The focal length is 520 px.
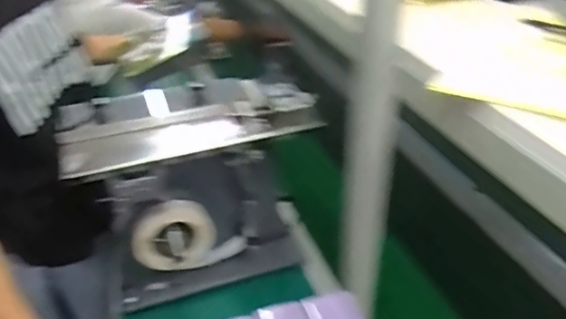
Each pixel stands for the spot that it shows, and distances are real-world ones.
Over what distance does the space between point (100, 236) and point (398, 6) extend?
0.592 m

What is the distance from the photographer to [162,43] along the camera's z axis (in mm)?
1094

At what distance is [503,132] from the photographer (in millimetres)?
441

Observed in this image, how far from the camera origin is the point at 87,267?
90.8 cm

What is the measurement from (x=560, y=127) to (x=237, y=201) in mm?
570

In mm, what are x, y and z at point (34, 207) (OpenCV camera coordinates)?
(-368, 72, 769)

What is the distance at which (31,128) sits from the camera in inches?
32.59

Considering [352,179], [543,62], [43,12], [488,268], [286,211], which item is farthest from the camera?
[286,211]

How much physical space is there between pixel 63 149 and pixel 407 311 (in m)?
0.572

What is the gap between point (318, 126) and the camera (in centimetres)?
82.8

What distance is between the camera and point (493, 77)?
530 millimetres

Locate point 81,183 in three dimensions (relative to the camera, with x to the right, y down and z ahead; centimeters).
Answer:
(-28.4, 3.4, 73.2)

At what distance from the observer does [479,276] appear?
0.766m

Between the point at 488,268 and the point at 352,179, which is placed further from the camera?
the point at 488,268

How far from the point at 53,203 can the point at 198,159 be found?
21.9 cm

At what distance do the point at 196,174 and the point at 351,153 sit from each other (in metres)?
0.274

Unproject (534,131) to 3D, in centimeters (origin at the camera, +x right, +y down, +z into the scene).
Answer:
(21.0, -2.3, 42.7)

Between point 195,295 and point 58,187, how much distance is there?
324 mm

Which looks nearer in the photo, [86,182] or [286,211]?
[86,182]

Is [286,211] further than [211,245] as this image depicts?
Yes

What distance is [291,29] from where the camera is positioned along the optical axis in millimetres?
1767

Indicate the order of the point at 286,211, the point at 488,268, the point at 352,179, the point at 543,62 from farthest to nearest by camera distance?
1. the point at 286,211
2. the point at 488,268
3. the point at 352,179
4. the point at 543,62

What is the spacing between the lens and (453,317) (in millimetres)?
752
